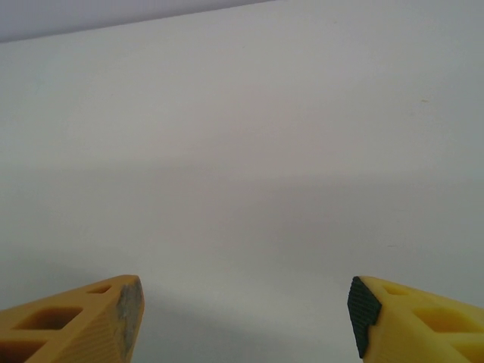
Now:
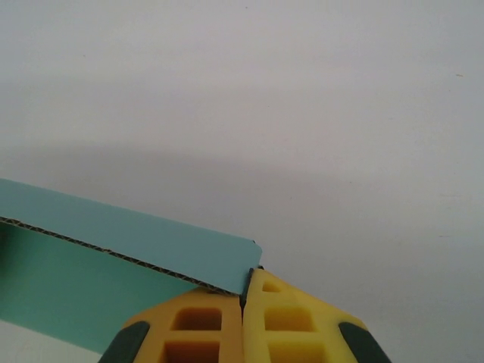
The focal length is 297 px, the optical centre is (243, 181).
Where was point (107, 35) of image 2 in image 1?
[129, 78]
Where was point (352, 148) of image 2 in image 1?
[317, 172]
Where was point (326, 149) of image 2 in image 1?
[294, 172]
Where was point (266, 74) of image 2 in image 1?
[252, 108]
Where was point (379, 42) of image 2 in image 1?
[352, 76]
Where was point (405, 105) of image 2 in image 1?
[368, 133]
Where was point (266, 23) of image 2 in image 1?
[257, 62]
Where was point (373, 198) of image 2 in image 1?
[329, 214]
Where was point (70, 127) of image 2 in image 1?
[96, 156]
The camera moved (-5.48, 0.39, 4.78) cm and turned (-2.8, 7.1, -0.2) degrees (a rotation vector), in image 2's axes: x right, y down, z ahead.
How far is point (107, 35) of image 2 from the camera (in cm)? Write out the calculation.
Same point in image 1: (129, 78)
Lens distortion: small
Without the rotation = (129, 78) rotated by (2.8, -7.1, 0.2) degrees = (82, 54)
Parallax in x = 82 - 107 = -25 px
Pixels from centre = 82 - 243 = -161 px
Depth = (focal length × move right - pixels from centre × move ahead) / parallax = (297 × (-5.48) - (-161) × 4.78) / (-25) = (-1627.56 - (-769.58)) / (-25) = -857.98 / (-25) = 34.3 cm
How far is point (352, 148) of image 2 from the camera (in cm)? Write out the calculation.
Same point in image 1: (317, 172)
Lens distortion: small
Without the rotation = (317, 172) rotated by (2.8, -7.1, 0.2) degrees = (279, 158)
Parallax in x = 279 - 352 = -73 px
Pixels from centre = 279 - 243 = 36 px
Depth = (focal length × move right - pixels from centre × move ahead) / parallax = (297 × (-5.48) - 36 × 4.78) / (-73) = (-1627.56 - 172.08) / (-73) = -1799.64 / (-73) = 24.7 cm
